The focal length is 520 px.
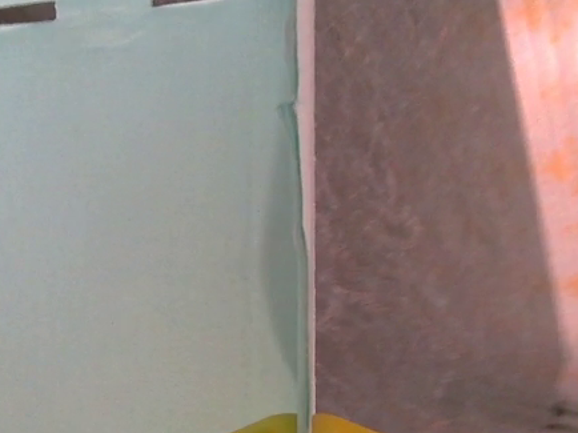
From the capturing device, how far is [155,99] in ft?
0.543

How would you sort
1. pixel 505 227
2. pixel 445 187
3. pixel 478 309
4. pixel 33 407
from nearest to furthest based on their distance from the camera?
1. pixel 33 407
2. pixel 445 187
3. pixel 478 309
4. pixel 505 227

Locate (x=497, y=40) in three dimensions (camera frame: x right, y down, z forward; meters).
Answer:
(0.169, -0.142, 0.420)

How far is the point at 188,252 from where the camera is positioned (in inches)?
6.21

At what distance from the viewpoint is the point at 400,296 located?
0.315 metres

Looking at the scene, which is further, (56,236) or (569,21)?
(569,21)

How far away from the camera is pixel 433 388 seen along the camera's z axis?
348 millimetres

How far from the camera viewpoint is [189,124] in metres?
0.164

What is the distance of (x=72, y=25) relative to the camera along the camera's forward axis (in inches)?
6.55

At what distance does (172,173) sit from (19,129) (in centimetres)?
4.7

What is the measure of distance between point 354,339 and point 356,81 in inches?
5.47

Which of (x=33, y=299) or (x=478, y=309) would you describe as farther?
(x=478, y=309)

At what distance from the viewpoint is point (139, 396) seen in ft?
0.492

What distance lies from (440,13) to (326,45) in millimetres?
129

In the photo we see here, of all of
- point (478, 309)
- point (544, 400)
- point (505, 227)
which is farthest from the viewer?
point (544, 400)

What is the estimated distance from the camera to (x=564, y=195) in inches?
19.15

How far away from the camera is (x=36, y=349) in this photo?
0.151 m

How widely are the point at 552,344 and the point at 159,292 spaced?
514mm

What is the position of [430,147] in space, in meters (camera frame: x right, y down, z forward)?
(0.093, -0.045, 0.342)

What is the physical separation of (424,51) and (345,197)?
126mm

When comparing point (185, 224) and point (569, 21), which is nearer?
point (185, 224)

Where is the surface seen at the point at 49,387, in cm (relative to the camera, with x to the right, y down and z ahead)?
(-6.9, 5.0, 15.1)
